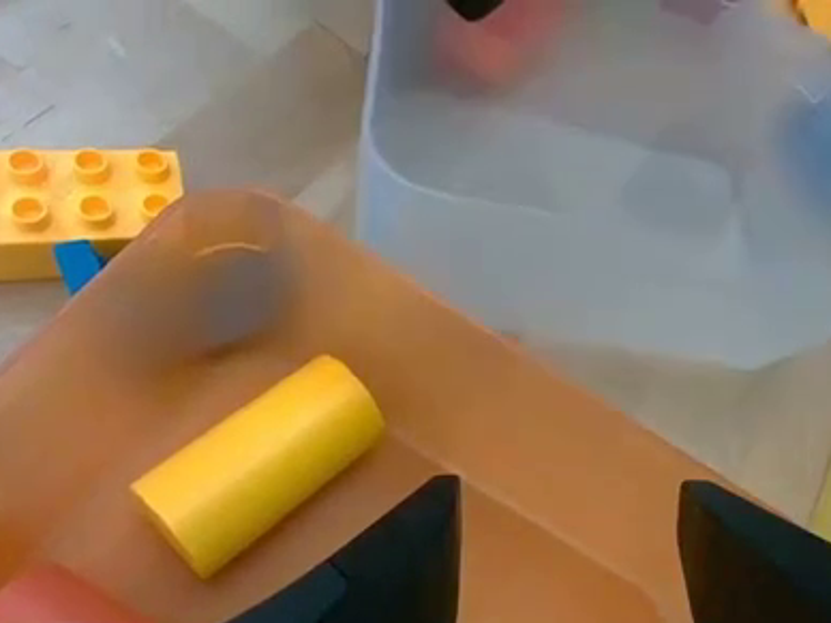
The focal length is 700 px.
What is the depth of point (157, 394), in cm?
19.4
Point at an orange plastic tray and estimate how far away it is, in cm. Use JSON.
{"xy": [1, 499], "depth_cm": 15.1}
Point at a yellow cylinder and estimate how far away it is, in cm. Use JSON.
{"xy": [219, 493], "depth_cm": 16.7}
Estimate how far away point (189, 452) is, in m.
0.172
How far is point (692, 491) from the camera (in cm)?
10.1
